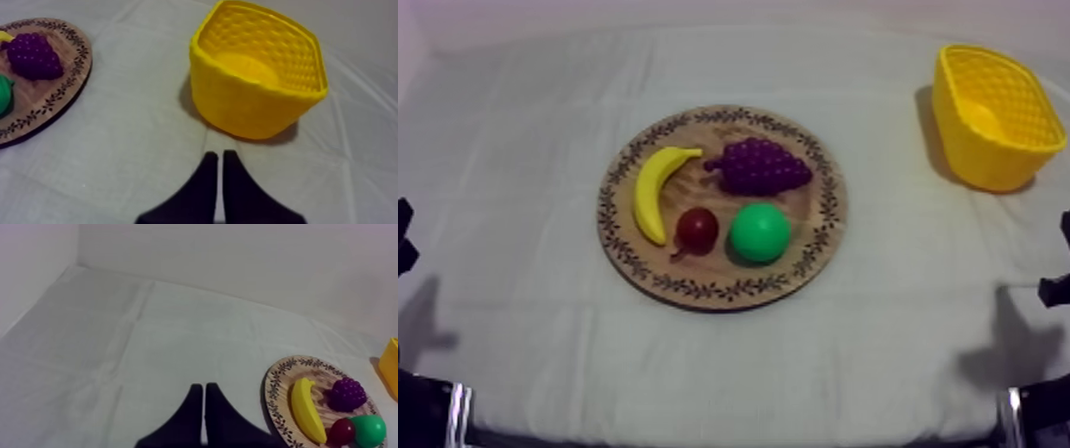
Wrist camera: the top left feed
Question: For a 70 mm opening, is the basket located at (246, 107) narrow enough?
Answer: No.

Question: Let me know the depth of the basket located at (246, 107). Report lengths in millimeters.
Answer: 293

